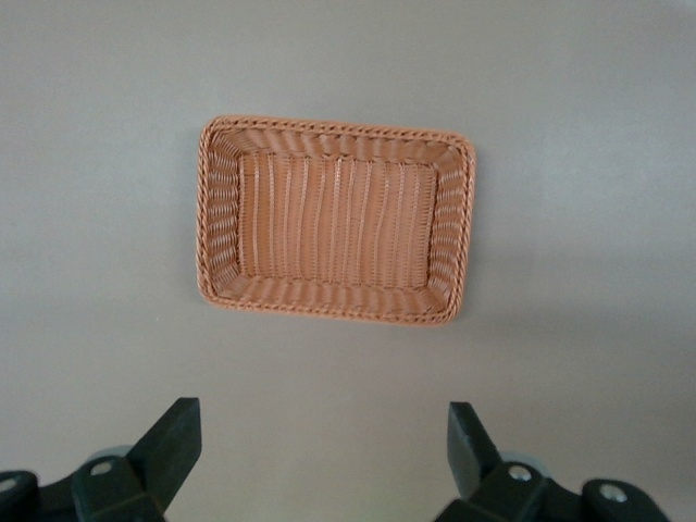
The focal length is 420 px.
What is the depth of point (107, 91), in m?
0.58
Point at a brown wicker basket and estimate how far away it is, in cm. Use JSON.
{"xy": [330, 218], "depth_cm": 59.2}
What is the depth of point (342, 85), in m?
0.57
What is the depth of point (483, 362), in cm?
61.6
